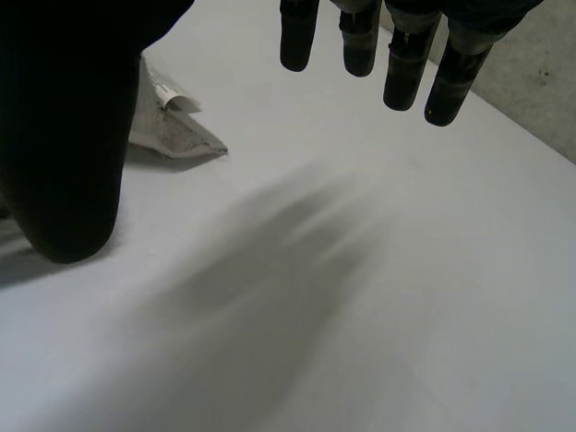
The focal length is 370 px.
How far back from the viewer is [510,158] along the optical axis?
507 millimetres

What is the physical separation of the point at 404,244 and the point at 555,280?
17.7cm

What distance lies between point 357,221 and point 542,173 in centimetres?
33.8

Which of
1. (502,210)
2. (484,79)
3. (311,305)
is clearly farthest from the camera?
(484,79)

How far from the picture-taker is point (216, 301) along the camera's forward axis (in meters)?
0.28

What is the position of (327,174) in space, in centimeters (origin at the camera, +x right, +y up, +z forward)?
(4.0, 4.2, 37.2)

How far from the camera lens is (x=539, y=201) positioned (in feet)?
1.52

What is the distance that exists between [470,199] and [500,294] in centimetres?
11.4

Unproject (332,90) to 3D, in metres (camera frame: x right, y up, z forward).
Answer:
(0.055, 0.155, 0.449)

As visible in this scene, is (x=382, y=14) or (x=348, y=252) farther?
(x=382, y=14)

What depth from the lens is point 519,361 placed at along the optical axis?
0.32 m

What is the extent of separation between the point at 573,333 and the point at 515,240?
0.341 feet

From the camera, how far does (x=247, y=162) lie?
355 millimetres

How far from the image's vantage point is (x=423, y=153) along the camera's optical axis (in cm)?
43.6

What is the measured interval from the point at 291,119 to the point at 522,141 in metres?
0.38

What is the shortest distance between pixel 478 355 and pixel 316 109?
0.30 m

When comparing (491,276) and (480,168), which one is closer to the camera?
(491,276)

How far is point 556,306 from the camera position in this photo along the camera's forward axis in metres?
0.37

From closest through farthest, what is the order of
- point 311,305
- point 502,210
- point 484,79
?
point 311,305
point 502,210
point 484,79

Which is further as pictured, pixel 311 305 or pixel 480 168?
pixel 480 168

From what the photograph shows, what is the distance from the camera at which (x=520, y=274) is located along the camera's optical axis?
37.8 centimetres

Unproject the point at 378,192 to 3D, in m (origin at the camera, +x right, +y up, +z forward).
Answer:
(0.094, 0.025, 0.380)

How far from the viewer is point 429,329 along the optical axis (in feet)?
1.04
